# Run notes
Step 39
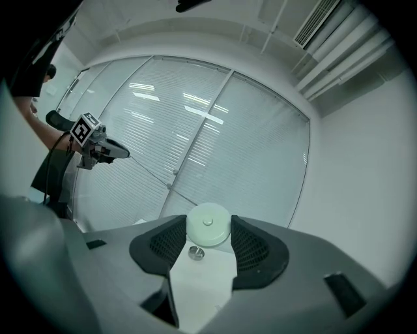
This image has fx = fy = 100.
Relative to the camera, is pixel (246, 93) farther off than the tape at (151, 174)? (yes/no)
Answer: yes
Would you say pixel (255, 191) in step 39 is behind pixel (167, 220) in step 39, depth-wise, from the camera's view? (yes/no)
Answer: yes
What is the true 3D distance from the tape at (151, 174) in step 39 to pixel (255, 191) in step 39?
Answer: 78.2 centimetres
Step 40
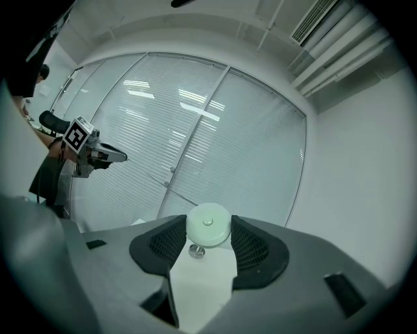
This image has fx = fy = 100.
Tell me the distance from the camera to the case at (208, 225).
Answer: 10.0 centimetres
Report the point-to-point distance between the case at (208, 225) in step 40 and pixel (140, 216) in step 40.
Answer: 77.0 centimetres
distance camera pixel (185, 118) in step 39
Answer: 71.0 centimetres
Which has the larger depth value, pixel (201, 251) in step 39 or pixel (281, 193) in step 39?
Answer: pixel (281, 193) in step 39
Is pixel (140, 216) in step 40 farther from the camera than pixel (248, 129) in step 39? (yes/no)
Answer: no
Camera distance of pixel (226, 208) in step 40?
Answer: 67.5 centimetres
